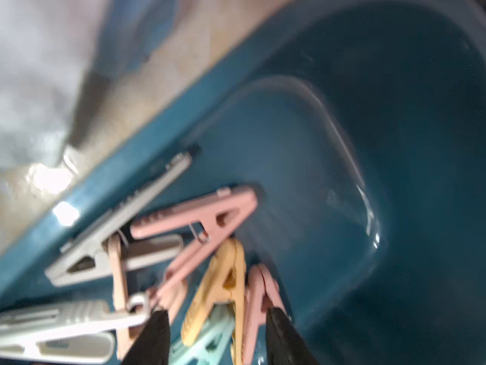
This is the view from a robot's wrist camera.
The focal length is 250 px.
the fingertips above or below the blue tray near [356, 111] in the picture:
Below
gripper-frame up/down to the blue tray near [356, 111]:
Up 65 millimeters
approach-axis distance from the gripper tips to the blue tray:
54 millimeters
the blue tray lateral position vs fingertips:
Right 63 millimeters
